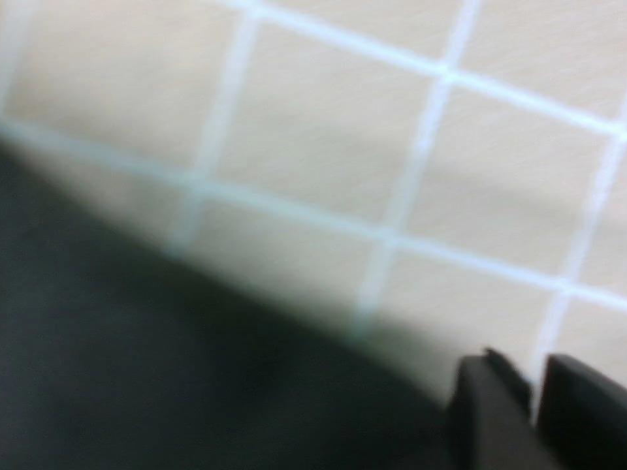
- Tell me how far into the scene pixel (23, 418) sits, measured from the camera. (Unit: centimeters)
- I'd estimate 13.4 cm.
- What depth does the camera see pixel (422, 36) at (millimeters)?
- 146 mm from the camera.
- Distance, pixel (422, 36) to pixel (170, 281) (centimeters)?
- Around 8.5 cm, point to point.
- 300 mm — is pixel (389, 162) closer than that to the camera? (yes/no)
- yes
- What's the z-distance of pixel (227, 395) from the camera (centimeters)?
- Close to 14.2 cm.
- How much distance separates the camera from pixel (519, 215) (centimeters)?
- It's 15.2 cm away.
